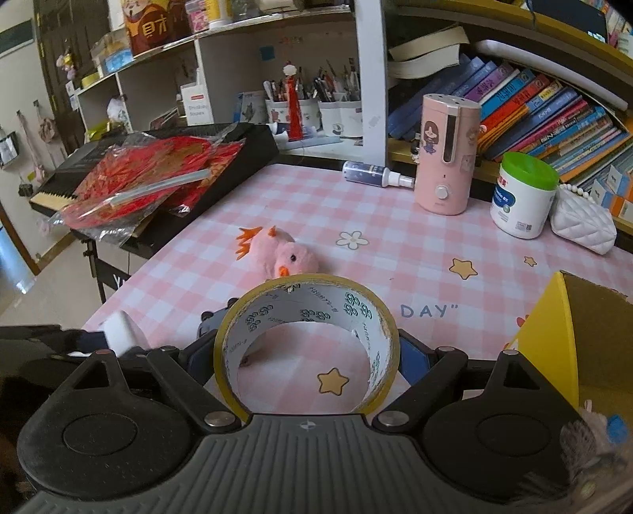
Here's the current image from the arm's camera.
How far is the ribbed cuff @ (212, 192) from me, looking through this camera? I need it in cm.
no ribbed cuff visible
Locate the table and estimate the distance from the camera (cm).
(395, 206), 41.8 cm
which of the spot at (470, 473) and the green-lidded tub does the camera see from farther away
the green-lidded tub
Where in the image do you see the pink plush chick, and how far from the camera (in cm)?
(283, 253), 29.5 cm
